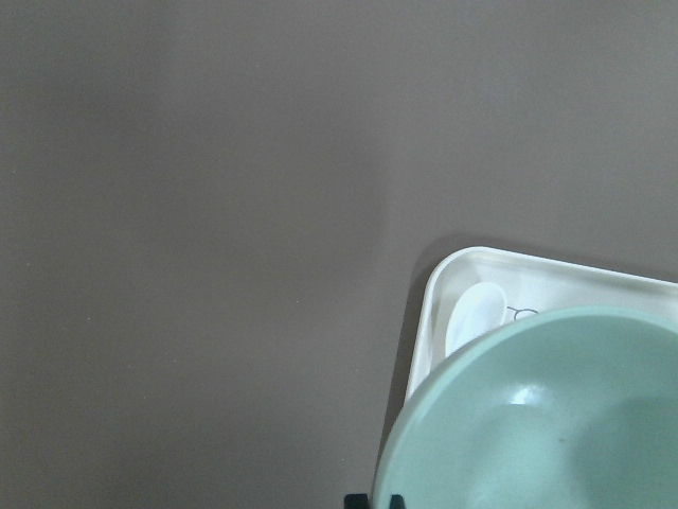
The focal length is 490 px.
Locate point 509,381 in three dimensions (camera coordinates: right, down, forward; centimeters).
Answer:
(6.5, 4.8, 19.0)

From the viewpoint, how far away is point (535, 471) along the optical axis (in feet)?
0.638

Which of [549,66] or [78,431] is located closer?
[78,431]

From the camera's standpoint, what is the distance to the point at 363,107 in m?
0.308

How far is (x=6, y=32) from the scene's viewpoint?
0.881 ft

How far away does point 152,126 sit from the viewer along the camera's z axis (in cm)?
28.5

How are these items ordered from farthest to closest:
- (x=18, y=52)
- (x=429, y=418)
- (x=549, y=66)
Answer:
(x=549, y=66) > (x=18, y=52) > (x=429, y=418)

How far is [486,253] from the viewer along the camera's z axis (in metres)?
0.322

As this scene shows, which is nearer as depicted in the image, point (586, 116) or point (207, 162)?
point (207, 162)

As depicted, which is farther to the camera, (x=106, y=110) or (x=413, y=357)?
(x=413, y=357)

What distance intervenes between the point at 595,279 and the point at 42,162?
1.176 feet

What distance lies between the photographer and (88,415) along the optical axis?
0.289 meters

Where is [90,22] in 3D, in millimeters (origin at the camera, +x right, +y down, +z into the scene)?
(-140, -132, 276)

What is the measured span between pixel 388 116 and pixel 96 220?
7.29 inches

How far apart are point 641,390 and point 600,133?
0.700ft

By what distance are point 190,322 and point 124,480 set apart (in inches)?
4.03

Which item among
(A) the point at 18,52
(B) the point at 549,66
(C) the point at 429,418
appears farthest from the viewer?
(B) the point at 549,66

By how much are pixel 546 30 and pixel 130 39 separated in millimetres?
262

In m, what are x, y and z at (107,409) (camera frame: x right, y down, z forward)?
(-0.137, 0.090, 0.290)

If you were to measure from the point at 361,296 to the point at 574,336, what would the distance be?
0.489 ft

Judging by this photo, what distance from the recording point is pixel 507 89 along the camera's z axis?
1.067 ft

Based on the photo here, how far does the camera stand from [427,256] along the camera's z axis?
32.2 centimetres

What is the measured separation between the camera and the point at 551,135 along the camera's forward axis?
1.093 ft
